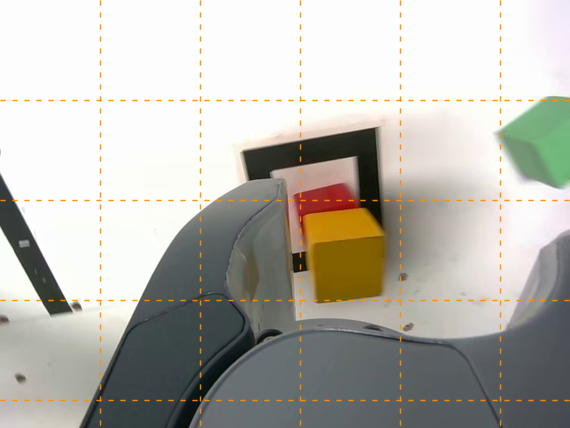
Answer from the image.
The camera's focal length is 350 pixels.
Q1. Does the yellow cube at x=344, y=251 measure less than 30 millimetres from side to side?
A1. No.

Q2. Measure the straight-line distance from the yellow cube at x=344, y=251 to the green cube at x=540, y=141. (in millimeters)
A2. Roughly 143 millimetres.

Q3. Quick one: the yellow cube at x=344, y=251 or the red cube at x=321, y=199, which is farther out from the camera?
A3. The red cube is more distant.

